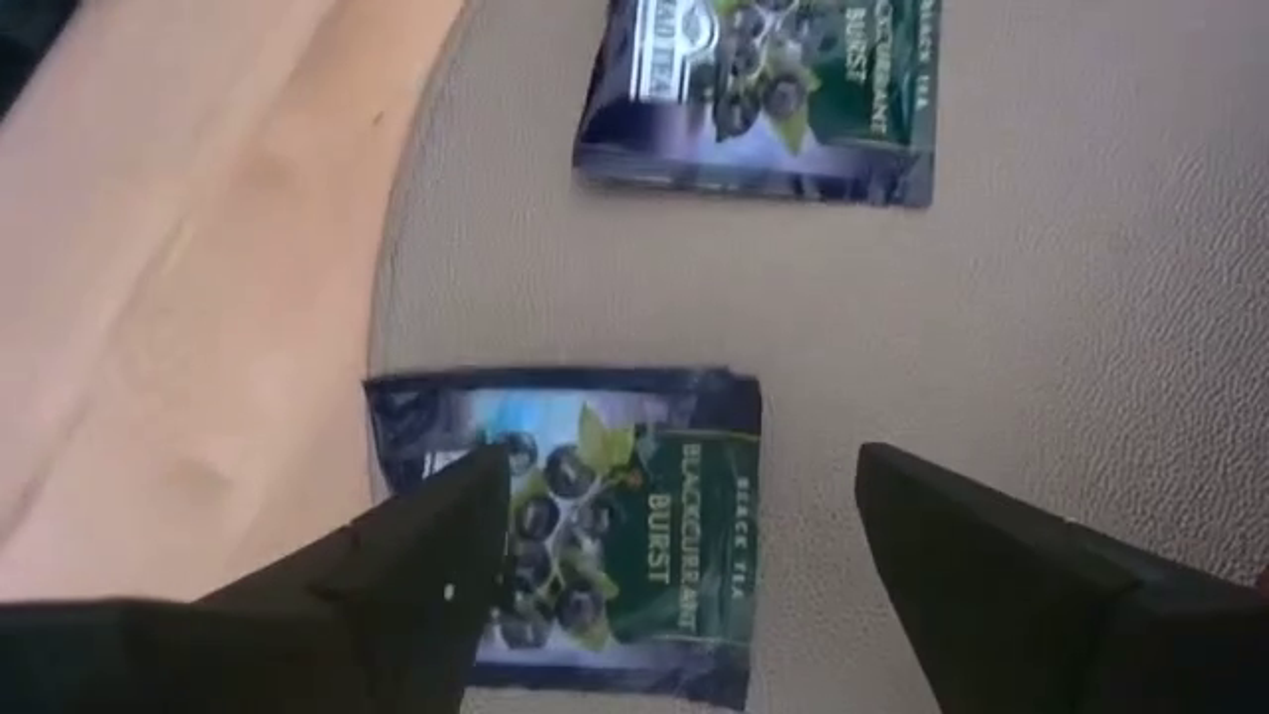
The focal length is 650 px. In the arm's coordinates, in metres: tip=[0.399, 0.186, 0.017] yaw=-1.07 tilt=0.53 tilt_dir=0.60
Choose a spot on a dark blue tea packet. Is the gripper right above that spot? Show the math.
Dark blue tea packet: pixel (595, 536)
Where the gripper would land: (688, 471)
Gap right in the picture ≈ -0.018 m
Gap up in the picture ≈ -0.012 m
Picture right, in the arm's axes = (cos(yaw), sin(yaw)) = (cos(-1.07), sin(-1.07)) = (0.480, -0.877)
Picture up, in the arm's axes = (-sin(yaw), cos(yaw)) = (0.877, 0.480)
Move = gap right × picture right + gap up × picture up = -0.018 × (0.480, -0.877) + (-0.012) × (0.877, 0.480) = (-0.019, 0.010) m
Goal = tip + move = (0.399, 0.186) + (-0.019, 0.010) = (0.380, 0.196) m
Distance to move = √((-0.019)² + 0.010²) = 0.021 m
Lined up (within 0.02 m)? 0.021 ≥ 0.02, so no
